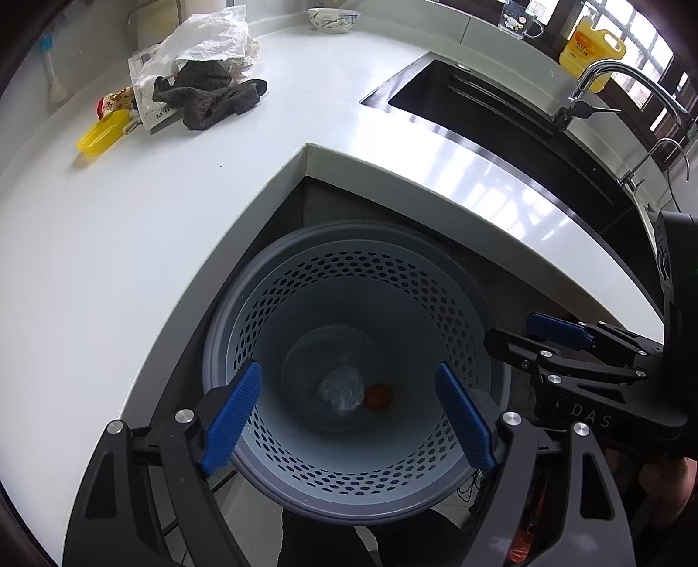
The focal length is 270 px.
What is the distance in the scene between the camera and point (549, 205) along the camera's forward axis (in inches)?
8.39

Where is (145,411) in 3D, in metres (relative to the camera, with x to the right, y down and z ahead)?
(-0.125, 0.073, 0.116)

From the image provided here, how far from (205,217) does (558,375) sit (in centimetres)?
21.3

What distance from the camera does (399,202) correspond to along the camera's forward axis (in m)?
0.206

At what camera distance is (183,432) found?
0.061 m

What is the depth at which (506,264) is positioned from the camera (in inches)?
8.10

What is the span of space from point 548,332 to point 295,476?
0.242m

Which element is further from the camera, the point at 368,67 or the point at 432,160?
the point at 368,67

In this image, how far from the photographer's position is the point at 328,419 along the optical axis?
387mm

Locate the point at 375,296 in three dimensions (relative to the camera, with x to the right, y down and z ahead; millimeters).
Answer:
(35, 5, 346)

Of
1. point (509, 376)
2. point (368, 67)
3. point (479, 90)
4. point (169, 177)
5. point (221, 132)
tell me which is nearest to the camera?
point (169, 177)

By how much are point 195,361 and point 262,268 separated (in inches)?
3.84

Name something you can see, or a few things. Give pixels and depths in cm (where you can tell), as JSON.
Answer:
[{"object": "crumpled clear wad", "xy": [343, 387]}, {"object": "black sink", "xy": [480, 109], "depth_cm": 43.8}, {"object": "snack wrapper", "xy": [116, 98]}, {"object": "counter", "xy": [130, 244], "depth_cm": 13.2}, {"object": "crumpled white plastic bag", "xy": [204, 39]}, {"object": "grey perforated trash bin", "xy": [244, 314], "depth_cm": 21.8}]

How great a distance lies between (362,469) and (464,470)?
117 mm

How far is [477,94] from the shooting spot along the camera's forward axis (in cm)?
41.2

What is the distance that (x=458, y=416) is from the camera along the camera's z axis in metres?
0.086

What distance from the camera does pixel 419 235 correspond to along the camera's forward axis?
235mm
